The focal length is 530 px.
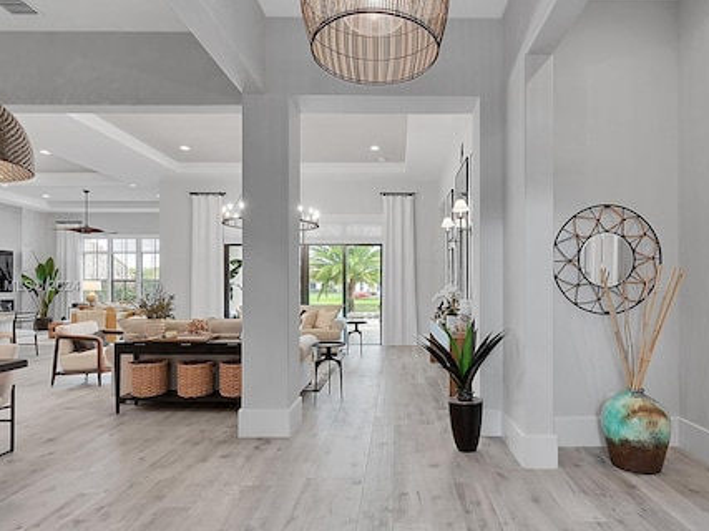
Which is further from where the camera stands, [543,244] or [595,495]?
[543,244]

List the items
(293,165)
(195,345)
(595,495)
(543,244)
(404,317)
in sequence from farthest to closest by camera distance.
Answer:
(404,317), (195,345), (293,165), (543,244), (595,495)

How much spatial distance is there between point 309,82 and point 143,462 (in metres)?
3.00

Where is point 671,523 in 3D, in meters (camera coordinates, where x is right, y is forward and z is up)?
(1.56, 2.44, -1.27)

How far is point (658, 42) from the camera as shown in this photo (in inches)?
148

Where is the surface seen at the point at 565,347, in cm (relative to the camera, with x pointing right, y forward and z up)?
(153, 371, -60)

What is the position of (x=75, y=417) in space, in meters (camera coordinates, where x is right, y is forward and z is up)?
(-2.51, 5.00, -1.39)

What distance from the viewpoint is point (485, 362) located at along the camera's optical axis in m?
4.04

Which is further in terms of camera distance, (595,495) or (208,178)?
(208,178)

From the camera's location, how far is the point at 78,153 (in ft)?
28.2

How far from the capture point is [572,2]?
8.86 feet

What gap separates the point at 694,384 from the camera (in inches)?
136

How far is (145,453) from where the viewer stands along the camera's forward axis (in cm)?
385

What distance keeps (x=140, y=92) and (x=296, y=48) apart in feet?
4.48

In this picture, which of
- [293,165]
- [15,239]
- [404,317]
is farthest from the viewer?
[15,239]

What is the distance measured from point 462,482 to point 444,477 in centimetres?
13

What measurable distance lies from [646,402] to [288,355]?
8.43ft

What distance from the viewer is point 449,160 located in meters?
8.23

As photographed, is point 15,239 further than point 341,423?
Yes

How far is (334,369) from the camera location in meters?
7.51

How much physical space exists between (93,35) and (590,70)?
3.94 metres

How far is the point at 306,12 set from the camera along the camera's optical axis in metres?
2.27

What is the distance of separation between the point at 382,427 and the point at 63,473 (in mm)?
2254
